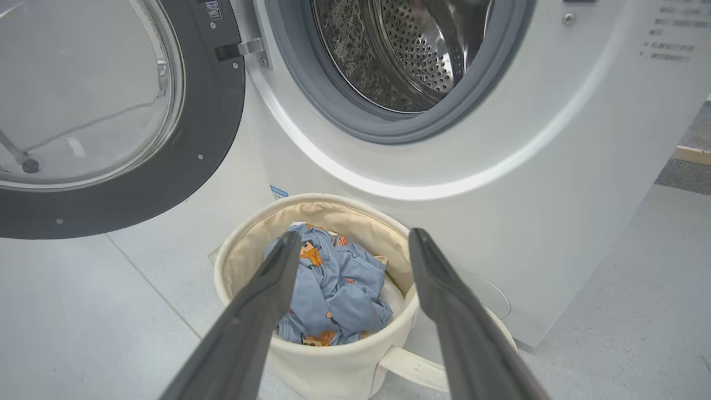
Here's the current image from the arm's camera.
Who is nearer to the camera, the steel drum near (411, 55) or pixel (154, 117)?
Answer: pixel (154, 117)
Who is nearer to the camera, pixel (546, 374) or pixel (610, 301)?
Answer: pixel (546, 374)
Who is nearer to the camera, pixel (596, 177) or pixel (455, 61)?
Answer: pixel (596, 177)
Who is nearer to the camera, pixel (182, 42) or pixel (266, 101)?
Answer: pixel (182, 42)
